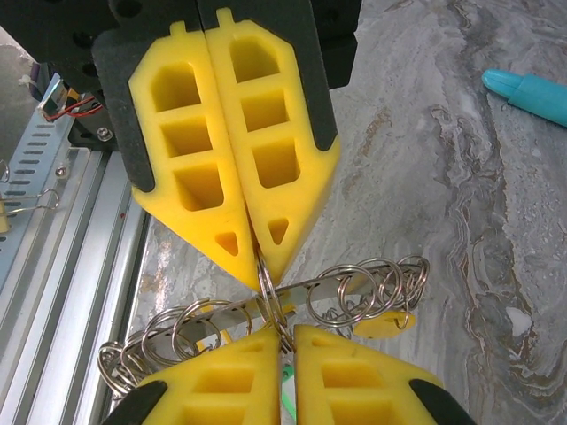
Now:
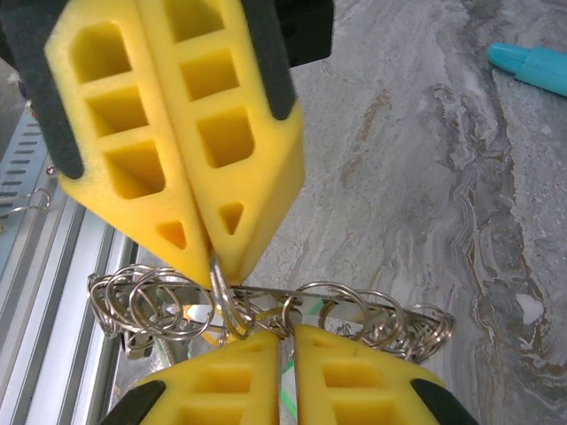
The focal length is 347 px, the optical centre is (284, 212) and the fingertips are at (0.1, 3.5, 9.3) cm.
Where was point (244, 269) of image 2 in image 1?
[283, 274]
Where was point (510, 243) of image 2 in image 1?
[501, 259]
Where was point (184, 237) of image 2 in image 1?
[237, 245]
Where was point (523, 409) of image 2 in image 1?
[511, 417]
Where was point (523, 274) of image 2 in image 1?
[513, 288]
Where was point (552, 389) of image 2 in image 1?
[538, 398]
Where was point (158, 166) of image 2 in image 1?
[218, 184]
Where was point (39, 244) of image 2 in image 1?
[46, 243]
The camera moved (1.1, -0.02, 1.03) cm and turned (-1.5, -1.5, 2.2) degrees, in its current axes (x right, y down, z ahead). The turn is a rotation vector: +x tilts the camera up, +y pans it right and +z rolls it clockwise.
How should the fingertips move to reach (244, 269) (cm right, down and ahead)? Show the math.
Match in image 1: (283, 274)
Lens distortion: small
Corrected for the turn = (283, 274) rotated by (1.5, 1.5, -2.2) degrees = (294, 265)
Shift in x = 294 - 244 = 50 px
Pixels from centre = 294 - 284 = 10 px
Depth = (focal length * move right - pixels from centre * move ahead) / shift = (347 * 1.1 - 10 * 1.03) / 50 = (381.7 - 10.3) / 50 = 371.4 / 50 = 7.4 cm
Right of the camera = (x - centre x) * depth / focal length = (244 - 284) * 7.4 / 347 = -0.9 cm
Down from the camera = (y - centre y) * depth / focal length = (269 - 212) * 7.4 / 347 = 1.2 cm
From the fingertips = (right, down, depth) - fingertips = (-0.9, 1.2, 7.4) - (0.1, 3.5, 9.3) = (-1.0, -2.3, -1.9) cm
If I closed now, would that point be between the fingertips? no
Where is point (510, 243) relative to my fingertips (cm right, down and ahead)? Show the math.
Match in image 1: (501, 259)
Lens distortion: small
Corrected for the turn = (501, 259) rotated by (1.5, 1.5, -2.2) degrees = (515, 242)
Shift in x = 515 - 510 = 5 px, too small to triangulate
Estimated depth ≈ 27.1 cm
Right of the camera ≈ 17.9 cm
Down from the camera ≈ 2.5 cm
From the fingertips = (right, down, depth) - fingertips = (17.9, 2.5, 27.1) - (0.1, 3.5, 9.3) = (17.8, -1.0, 17.8) cm
If I closed now, would that point be between the fingertips? no
